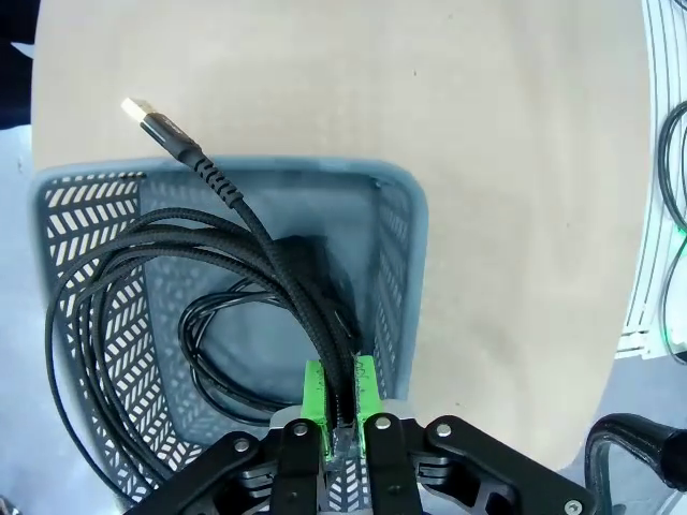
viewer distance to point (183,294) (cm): 31.4
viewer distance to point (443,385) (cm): 34.8
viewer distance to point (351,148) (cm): 27.9
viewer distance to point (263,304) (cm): 31.7
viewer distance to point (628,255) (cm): 31.0
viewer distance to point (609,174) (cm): 28.4
